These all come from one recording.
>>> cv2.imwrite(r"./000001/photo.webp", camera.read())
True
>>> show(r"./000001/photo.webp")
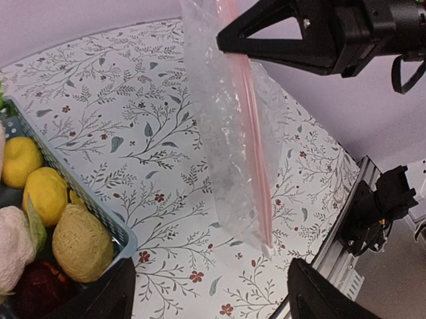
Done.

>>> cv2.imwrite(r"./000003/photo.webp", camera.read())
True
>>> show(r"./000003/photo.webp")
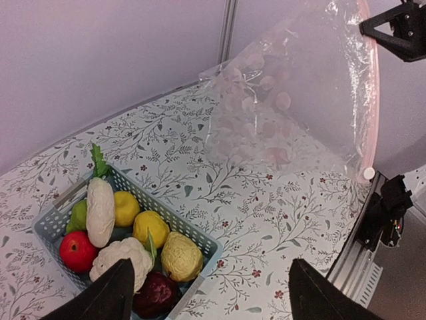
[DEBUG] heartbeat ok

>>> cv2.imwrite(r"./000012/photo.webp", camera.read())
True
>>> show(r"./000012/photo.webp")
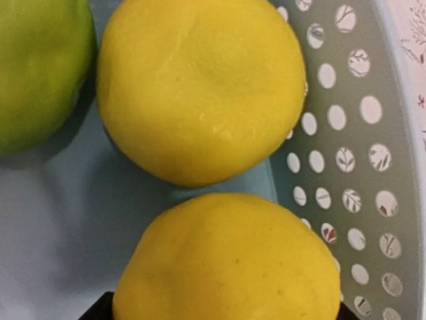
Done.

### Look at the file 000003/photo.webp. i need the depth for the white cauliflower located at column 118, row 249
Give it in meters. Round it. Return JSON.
{"estimate_m": 0.31}

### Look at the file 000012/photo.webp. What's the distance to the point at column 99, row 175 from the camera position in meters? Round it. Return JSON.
{"estimate_m": 0.12}

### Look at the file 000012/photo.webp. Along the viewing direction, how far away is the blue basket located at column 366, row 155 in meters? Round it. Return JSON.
{"estimate_m": 0.09}

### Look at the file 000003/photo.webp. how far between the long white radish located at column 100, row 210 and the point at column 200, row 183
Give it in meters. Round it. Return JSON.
{"estimate_m": 0.25}

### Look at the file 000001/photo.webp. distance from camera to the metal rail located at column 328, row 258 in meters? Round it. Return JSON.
{"estimate_m": 0.34}

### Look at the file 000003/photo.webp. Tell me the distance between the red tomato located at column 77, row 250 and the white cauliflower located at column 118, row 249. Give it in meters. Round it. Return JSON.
{"estimate_m": 0.08}

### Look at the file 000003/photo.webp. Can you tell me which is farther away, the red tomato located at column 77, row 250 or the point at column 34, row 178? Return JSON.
{"estimate": "point at column 34, row 178"}

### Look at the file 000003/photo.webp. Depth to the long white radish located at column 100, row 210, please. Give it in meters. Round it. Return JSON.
{"estimate_m": 0.34}

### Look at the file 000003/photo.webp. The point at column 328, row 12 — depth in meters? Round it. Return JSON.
{"estimate_m": 0.21}

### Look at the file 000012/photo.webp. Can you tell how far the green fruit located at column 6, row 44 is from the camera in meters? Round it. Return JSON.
{"estimate_m": 0.06}

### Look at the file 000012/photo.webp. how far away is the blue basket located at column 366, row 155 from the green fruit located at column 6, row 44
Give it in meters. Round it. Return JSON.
{"estimate_m": 0.11}

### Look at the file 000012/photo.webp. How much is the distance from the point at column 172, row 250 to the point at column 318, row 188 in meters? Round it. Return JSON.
{"estimate_m": 0.07}

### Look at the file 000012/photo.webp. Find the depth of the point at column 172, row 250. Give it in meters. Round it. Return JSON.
{"estimate_m": 0.08}

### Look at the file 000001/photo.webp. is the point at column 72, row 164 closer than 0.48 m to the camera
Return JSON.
{"estimate": true}

